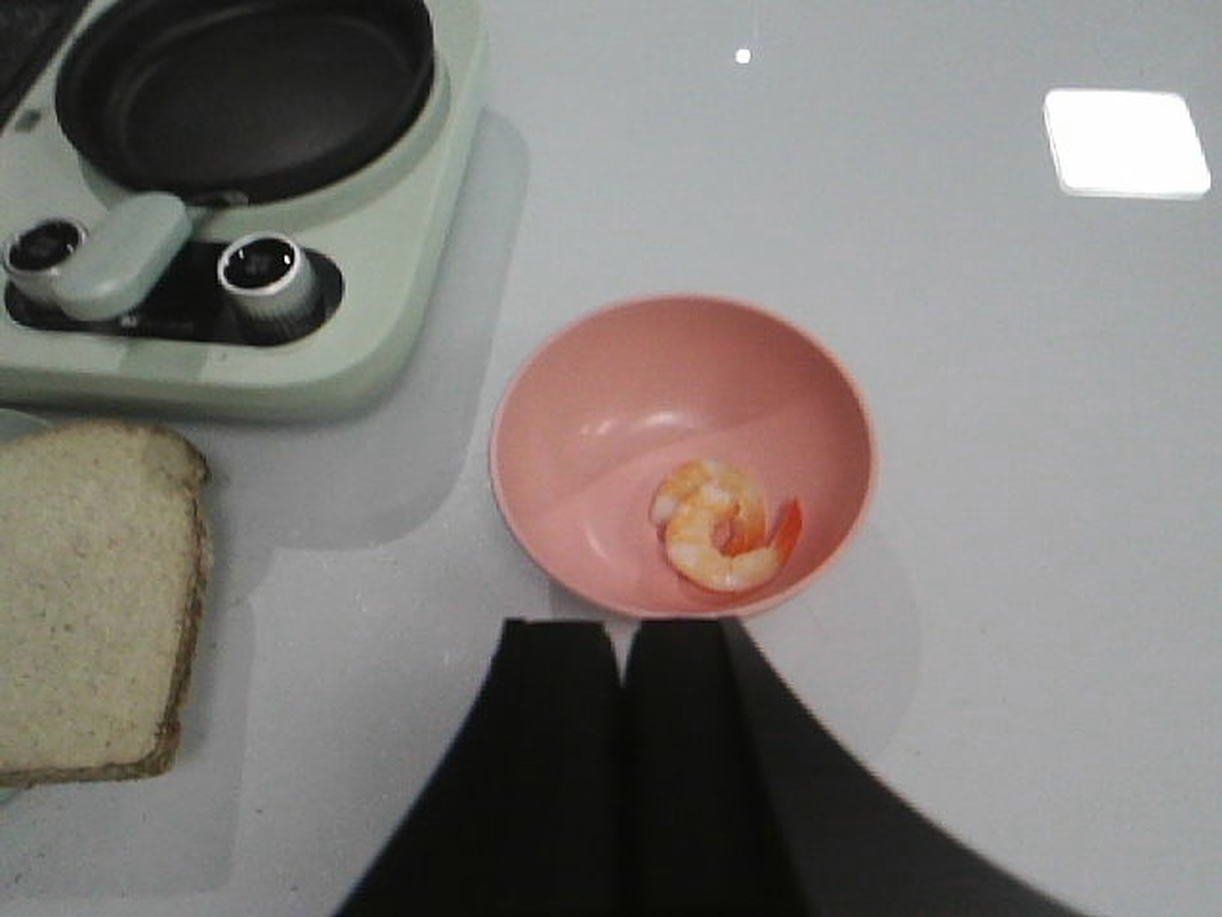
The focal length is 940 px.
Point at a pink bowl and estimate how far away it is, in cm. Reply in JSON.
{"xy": [646, 386], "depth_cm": 38.7}
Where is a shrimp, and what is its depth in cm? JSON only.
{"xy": [745, 524], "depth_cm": 36.0}
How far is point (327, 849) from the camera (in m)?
0.32
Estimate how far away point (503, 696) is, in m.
0.10
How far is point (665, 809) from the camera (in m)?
0.08
